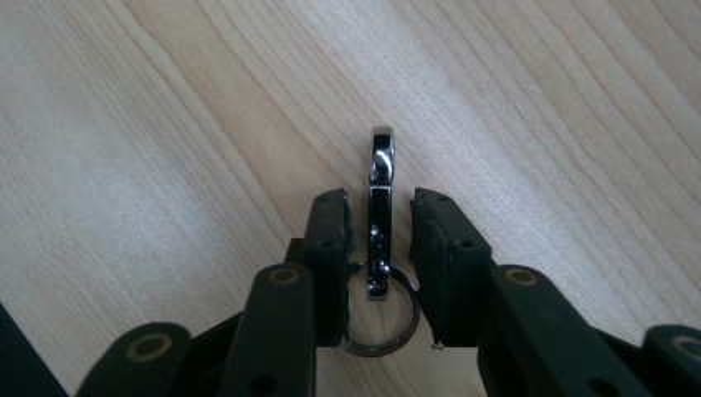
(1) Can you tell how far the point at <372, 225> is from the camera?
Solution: 8.7 cm or so.
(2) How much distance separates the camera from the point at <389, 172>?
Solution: Estimated at 8.5 cm.
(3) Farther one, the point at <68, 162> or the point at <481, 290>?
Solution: The more distant is the point at <68, 162>.
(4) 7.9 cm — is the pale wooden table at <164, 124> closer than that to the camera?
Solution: no
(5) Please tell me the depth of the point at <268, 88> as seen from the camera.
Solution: Close to 11.4 cm.
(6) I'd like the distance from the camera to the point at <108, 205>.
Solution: It's roughly 11.4 cm from the lens.
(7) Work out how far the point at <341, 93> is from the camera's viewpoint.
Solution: That's 11.4 cm.
